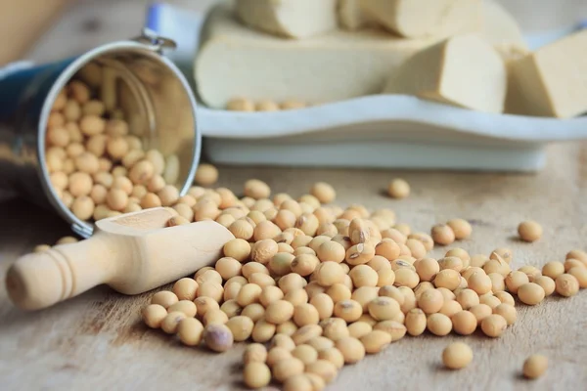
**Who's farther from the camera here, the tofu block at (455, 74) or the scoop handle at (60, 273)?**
The tofu block.

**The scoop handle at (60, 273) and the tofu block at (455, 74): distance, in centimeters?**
Approx. 18 cm.

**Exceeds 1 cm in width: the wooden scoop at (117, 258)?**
Yes.

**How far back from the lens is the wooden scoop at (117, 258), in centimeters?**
Approx. 35 cm.

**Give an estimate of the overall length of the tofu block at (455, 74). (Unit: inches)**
Approx. 2 in.

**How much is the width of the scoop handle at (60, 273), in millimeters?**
Approx. 16 mm.

